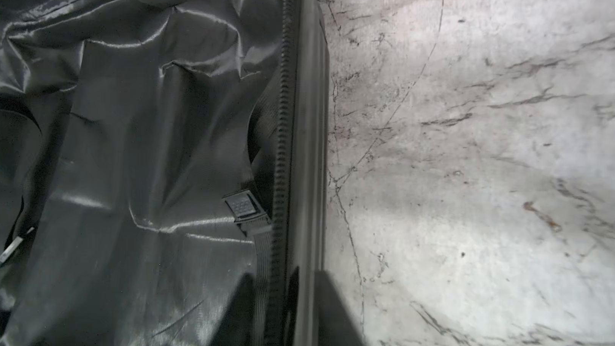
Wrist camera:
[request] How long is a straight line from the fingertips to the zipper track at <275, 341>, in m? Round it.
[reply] 0.03 metres.
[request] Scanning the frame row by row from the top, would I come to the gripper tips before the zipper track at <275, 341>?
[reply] Yes.
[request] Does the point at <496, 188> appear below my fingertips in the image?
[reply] No.
